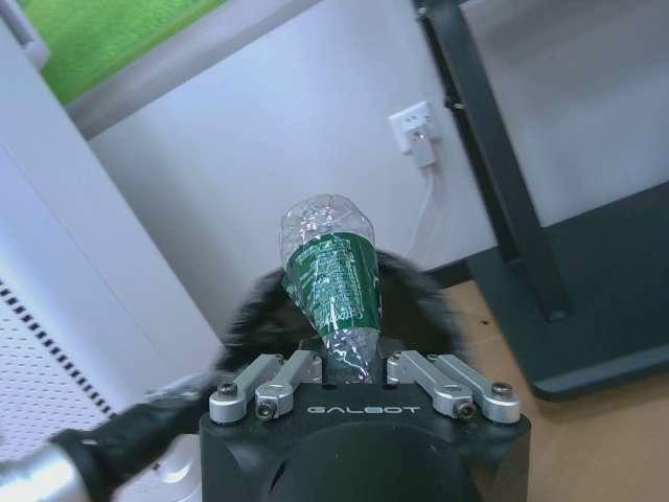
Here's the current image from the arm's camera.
> For pixel column 535, row 76 and pixel column 250, row 320, which is farther from the camera?
1) pixel column 250, row 320 2) pixel column 535, row 76
2)
> Does pixel column 632, row 156 lie farther from the camera than pixel column 187, row 281?
1) Yes 2) No
2)
> Tell me how far into the scene pixel column 351, row 162 sits, measured from the camera.
1) 182.6 cm 2) 716.2 cm 3) 92.2 cm 4) 361.6 cm
3)
> Where along the depth axis is pixel column 562, row 192, counting from the camera?
1) 43.2 cm 2) 89.4 cm
2)
> What's the distance to pixel column 581, row 202 from the camera position?
1) 157.0 cm 2) 89.7 cm
2)
> what's the real distance pixel column 250, row 320 to pixel column 581, row 202
1) 43.2 cm 2) 83.0 cm
2)
